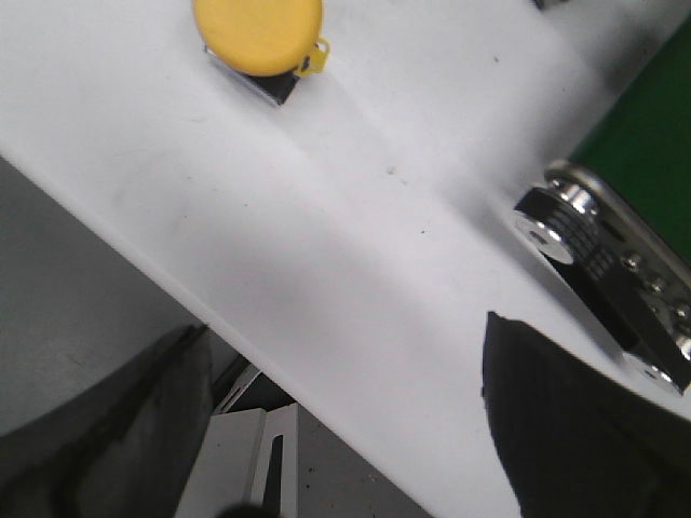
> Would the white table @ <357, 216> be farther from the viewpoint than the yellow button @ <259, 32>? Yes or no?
yes
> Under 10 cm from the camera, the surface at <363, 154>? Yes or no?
no
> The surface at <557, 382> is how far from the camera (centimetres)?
9.1
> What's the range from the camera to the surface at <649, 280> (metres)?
0.204
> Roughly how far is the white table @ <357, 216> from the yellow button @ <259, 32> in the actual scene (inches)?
4.2
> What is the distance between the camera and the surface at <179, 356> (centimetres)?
10.2
